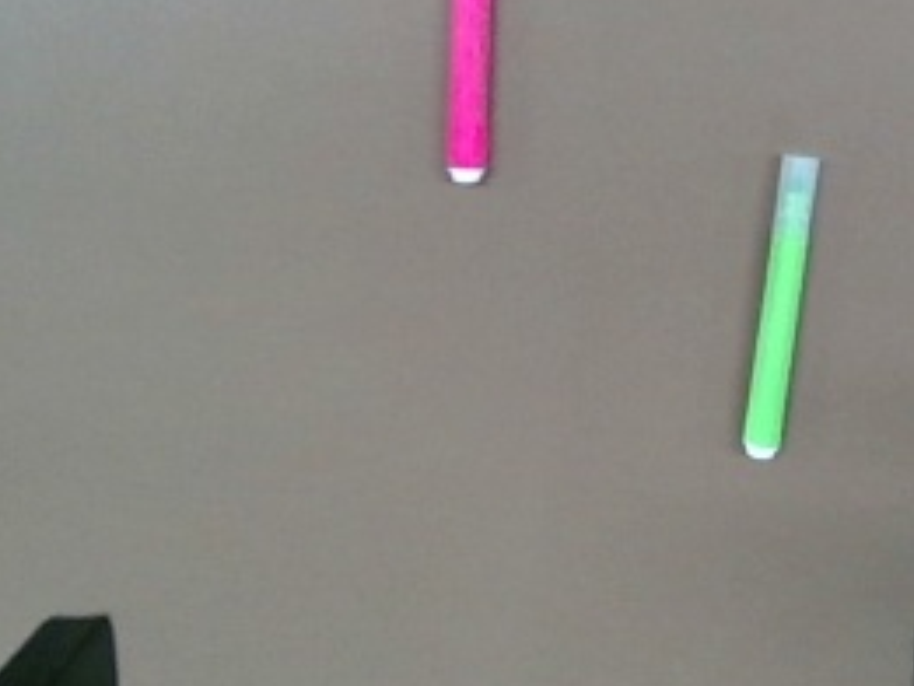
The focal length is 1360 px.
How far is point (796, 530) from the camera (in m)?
0.598
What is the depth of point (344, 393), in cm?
58.9
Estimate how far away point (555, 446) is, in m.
0.593
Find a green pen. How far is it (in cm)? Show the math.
Location: (796, 180)
Edge pixels: (759, 457), (802, 156)
Apparent size = √((802 - 759)² + (457 - 156)²) = 304 px
Real size ≈ 13.2 cm
Depth = focal length · real size / apparent size = 1360 · 13.2 / 304 = 59.1 cm
